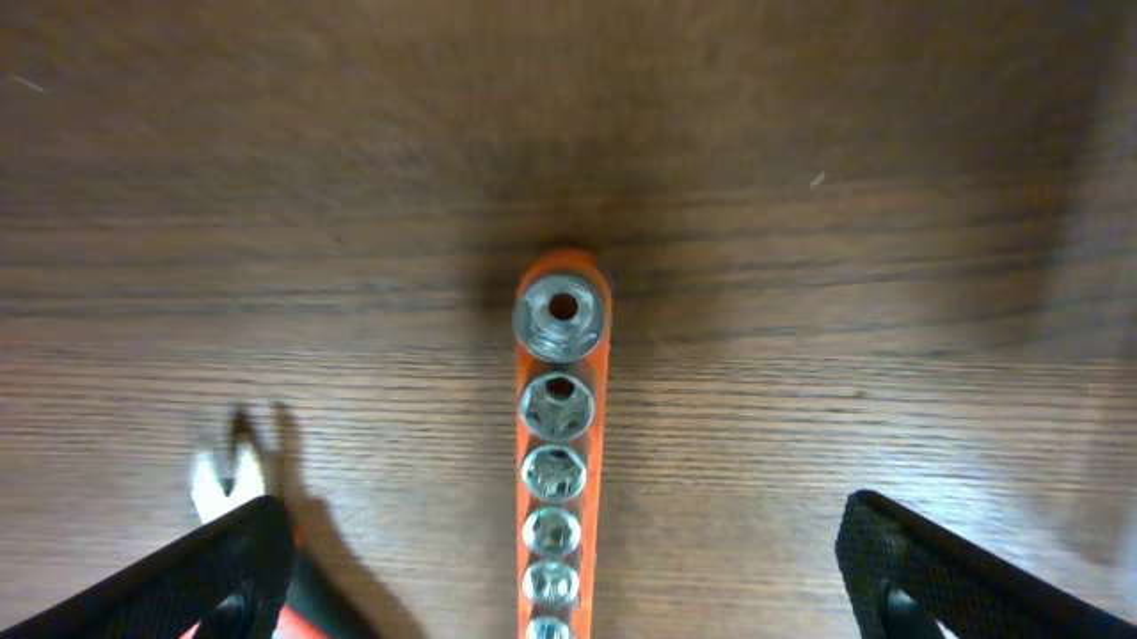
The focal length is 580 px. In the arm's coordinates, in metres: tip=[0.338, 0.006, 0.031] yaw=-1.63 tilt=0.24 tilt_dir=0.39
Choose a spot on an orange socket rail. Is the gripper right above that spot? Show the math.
Orange socket rail: pixel (562, 263)
Where the gripper would land: (576, 469)
Gap right in the picture: about -0.003 m
Gap up in the picture: about 0.040 m
Picture right, in the arm's axes = (cos(yaw), sin(yaw)) = (cos(-1.63), sin(-1.63)) = (-0.059, -0.998)
Picture up, in the arm's axes = (-sin(yaw), cos(yaw)) = (0.998, -0.059)
Move = gap right * picture right + gap up * picture up = -0.003 * (-0.059, -0.998) + 0.040 * (0.998, -0.059) = (0.040, 0.001) m
Target = tip + move = (0.338, 0.006) + (0.040, 0.001) = (0.378, 0.007) m
Distance to move = sqrt(0.040^2 + 0.001^2) = 0.040 m
Lined up (within 0.02 m)? 0.040 >= 0.02, so no
